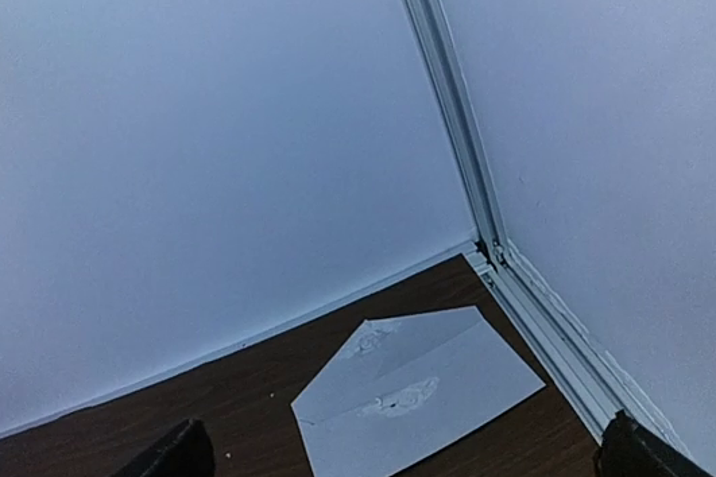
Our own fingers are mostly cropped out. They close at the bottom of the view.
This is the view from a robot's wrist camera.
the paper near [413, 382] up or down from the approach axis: down
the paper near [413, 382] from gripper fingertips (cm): 35
